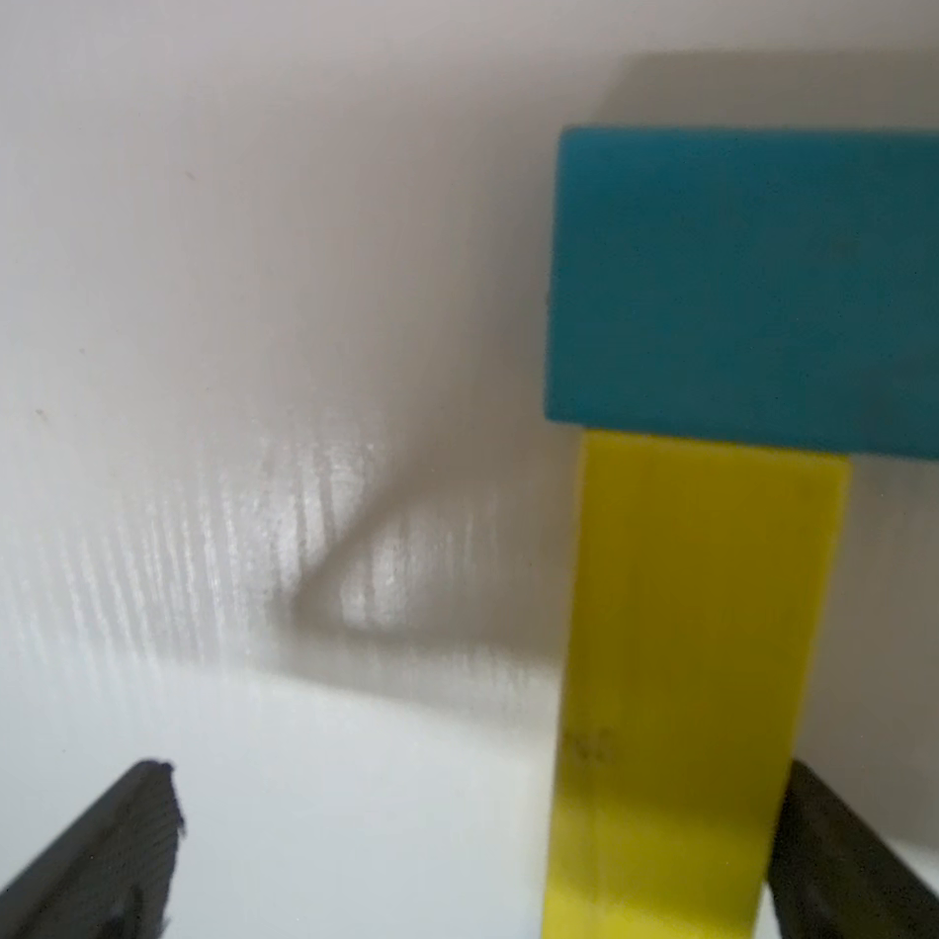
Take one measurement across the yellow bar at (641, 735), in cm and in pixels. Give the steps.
Physical size ≈ 2.9 cm
Opposite edges: (560, 728), (791, 750)
Apparent size = √((791 - 560)² + (750 - 728)²) = 232 px
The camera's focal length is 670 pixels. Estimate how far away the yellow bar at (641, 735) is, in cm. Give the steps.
Depth = focal length · physical size / apparent size = 670 · 2.9 / 232 = 8.4 cm
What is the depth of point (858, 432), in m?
0.07
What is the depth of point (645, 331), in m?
0.07
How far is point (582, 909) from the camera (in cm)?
9.7
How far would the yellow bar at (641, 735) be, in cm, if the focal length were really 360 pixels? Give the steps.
Depth = focal length · physical size / apparent size = 360 · 2.9 / 232 = 4.5 cm
